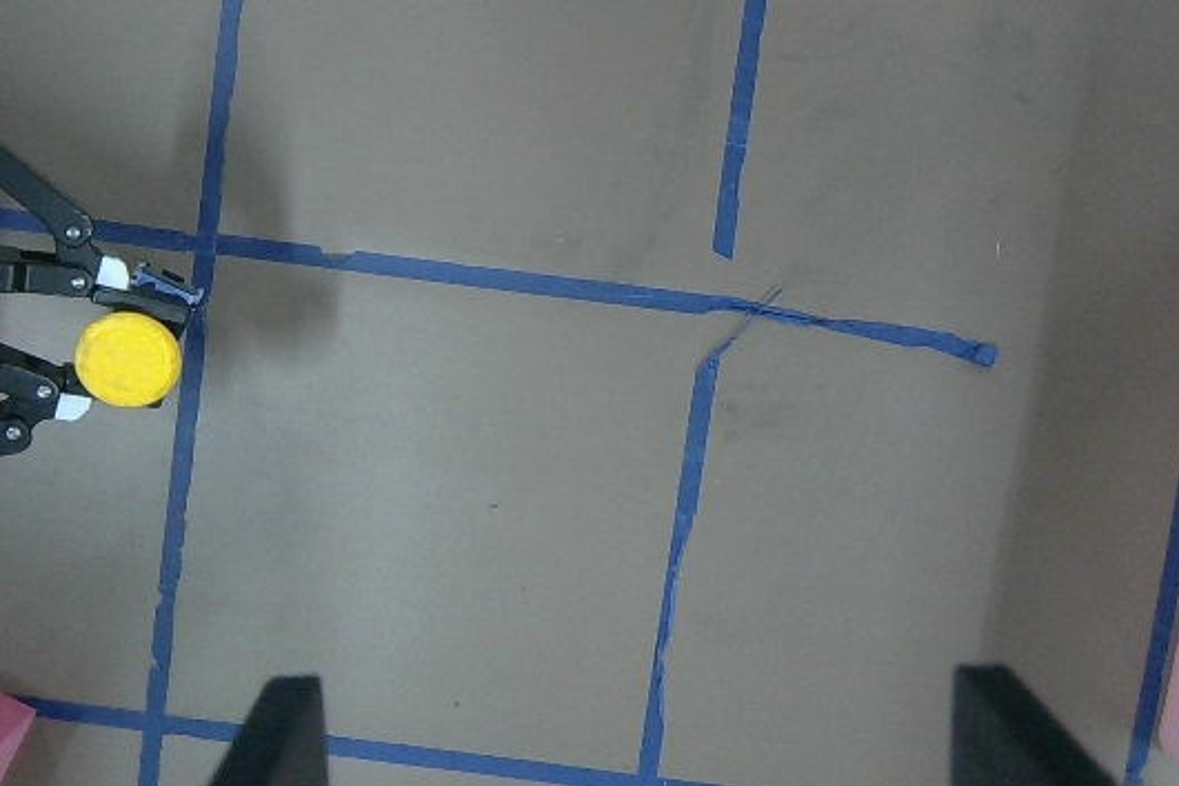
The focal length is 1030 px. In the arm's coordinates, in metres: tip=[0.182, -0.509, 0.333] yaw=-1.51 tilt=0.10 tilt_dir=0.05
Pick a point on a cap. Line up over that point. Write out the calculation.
Cap: at (127, 360)
Going straight down, the gripper lands at: (587, 441)
Error right in the picture: about -0.172 m
Error up in the picture: about 0.047 m
Picture right, in the arm's axes = (cos(yaw), sin(yaw)) = (cos(-1.51), sin(-1.51)) = (0.061, -0.998)
Picture up, in the arm's axes = (-sin(yaw), cos(yaw)) = (0.998, 0.061)
Move = error right * picture right + error up * picture up = -0.172 * (0.061, -0.998) + 0.047 * (0.998, 0.061) = (0.036, 0.175) m
Target = tip + move = (0.182, -0.509) + (0.036, 0.175) = (0.218, -0.334) m
Length of the move = sqrt(0.036^2 + 0.175^2) = 0.179 m
Lined up already (within 0.02 m)? 0.179 >= 0.02, so no
